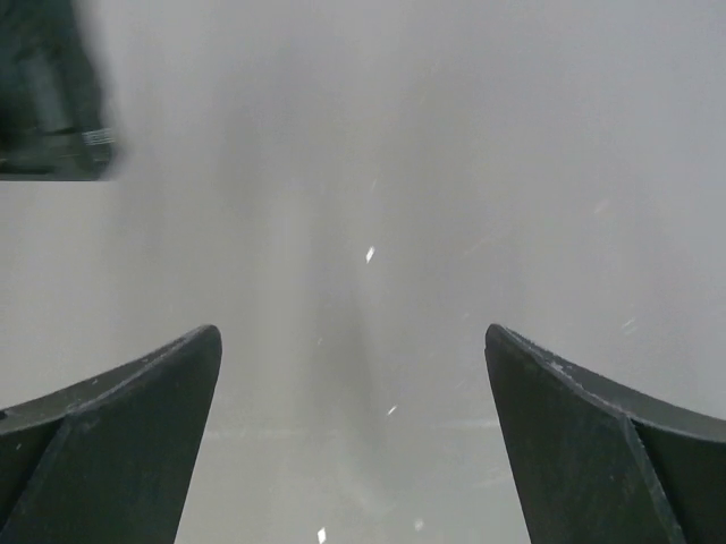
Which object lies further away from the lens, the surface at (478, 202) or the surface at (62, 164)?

the surface at (478, 202)

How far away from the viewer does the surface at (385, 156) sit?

Looks like 33.7 centimeters.

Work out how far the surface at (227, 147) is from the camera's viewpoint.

34.4 centimeters.

